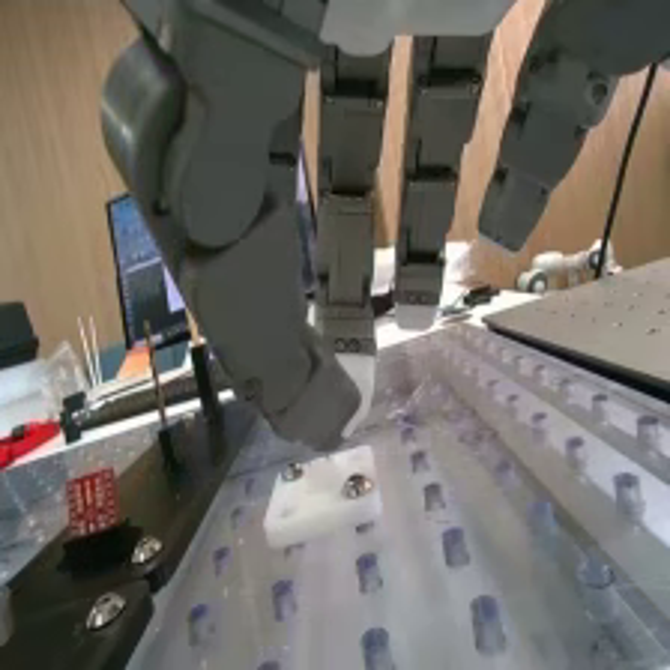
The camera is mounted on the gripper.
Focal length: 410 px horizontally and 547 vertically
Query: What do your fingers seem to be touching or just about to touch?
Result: A small white block with screws
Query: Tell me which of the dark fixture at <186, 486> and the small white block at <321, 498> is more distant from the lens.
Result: the dark fixture
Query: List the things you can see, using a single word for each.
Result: Hand, block, screws, board, monitor, wall, table
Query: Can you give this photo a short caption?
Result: A grey robotic hand reaches down over a clear perforated surface in a cluttered workspace.
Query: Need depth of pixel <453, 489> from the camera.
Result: roughly 13.6 cm
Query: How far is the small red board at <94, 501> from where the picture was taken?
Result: roughly 15.5 cm
